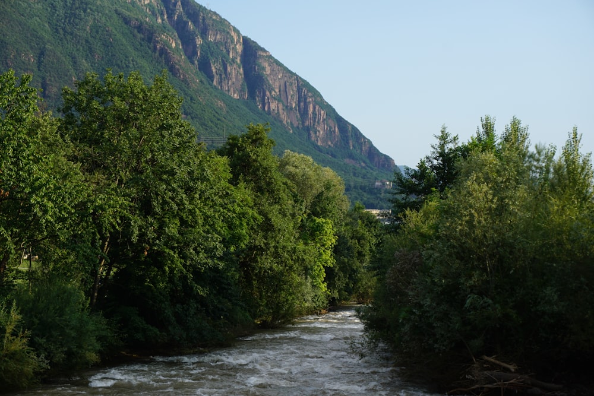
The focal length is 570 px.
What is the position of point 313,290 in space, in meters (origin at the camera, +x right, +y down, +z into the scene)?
(1.44, 8.17, 50.59)

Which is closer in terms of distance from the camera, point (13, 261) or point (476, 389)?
point (476, 389)

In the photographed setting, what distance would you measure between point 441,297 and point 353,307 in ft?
142

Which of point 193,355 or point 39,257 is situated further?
point 193,355

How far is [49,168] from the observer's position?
22.5 meters

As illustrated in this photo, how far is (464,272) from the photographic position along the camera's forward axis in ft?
65.3

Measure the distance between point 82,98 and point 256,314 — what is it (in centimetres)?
1958

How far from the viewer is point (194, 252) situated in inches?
1087

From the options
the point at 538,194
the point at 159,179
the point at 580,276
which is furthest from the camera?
the point at 159,179

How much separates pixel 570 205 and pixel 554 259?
97.8 inches

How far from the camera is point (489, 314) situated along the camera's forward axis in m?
19.0

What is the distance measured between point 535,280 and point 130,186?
57.2 ft

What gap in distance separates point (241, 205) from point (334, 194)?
42056 millimetres

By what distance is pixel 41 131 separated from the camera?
23.6 meters

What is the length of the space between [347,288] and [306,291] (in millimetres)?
22140

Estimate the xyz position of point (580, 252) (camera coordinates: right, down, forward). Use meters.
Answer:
(8.98, 1.73, 18.20)

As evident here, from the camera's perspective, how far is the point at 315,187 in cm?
6931

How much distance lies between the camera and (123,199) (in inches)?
988

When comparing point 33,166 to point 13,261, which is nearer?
point 33,166

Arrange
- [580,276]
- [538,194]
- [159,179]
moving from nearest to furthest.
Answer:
[580,276] < [538,194] < [159,179]

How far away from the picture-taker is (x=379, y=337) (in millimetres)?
27406

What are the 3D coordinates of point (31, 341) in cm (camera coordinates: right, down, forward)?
(-958, 518, 2069)

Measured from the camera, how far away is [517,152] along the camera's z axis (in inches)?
1112
